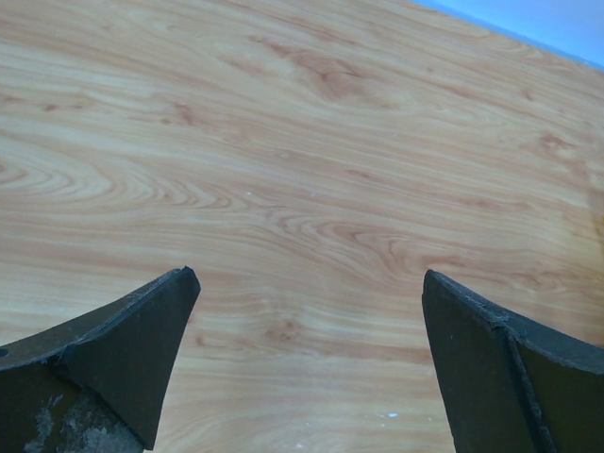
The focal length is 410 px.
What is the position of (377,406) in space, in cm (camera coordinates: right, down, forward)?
(6.9, 16.3, 36.6)

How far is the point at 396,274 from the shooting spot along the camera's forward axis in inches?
16.07

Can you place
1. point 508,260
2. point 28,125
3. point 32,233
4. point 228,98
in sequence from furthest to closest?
point 508,260 → point 228,98 → point 28,125 → point 32,233

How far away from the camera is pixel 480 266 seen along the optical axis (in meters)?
0.440

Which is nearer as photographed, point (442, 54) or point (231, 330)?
point (231, 330)

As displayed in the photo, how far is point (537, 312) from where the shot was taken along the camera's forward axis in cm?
44.4

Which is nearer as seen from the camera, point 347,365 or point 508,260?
point 347,365

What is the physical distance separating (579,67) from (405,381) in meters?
0.532

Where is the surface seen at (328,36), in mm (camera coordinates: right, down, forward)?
(31, -219, 470)

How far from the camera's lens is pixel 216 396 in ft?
1.087

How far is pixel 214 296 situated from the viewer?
35.3cm

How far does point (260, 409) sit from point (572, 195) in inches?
17.97

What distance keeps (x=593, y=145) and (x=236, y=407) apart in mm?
563

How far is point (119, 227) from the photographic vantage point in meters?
0.347

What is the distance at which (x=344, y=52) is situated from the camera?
470mm

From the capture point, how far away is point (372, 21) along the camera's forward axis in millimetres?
495

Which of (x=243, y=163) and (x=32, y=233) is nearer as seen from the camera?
(x=32, y=233)

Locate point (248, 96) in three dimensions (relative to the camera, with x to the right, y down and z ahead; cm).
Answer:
(-5.4, -13.2, 41.8)

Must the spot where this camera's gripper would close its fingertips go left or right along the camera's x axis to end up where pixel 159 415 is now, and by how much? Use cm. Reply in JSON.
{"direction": "left", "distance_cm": 4.3}

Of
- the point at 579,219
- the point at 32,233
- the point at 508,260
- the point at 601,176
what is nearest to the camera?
the point at 32,233

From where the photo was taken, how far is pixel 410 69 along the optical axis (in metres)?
0.491

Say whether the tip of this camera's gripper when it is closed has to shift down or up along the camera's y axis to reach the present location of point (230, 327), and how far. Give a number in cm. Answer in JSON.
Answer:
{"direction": "down", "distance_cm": 6.7}

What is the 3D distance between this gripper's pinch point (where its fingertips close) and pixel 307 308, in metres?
0.231

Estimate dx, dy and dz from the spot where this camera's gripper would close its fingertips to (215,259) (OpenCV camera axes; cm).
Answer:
(-7.7, 1.0, 21.3)

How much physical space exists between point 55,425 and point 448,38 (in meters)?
0.582

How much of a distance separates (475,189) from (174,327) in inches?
16.54

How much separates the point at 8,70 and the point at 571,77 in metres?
0.683
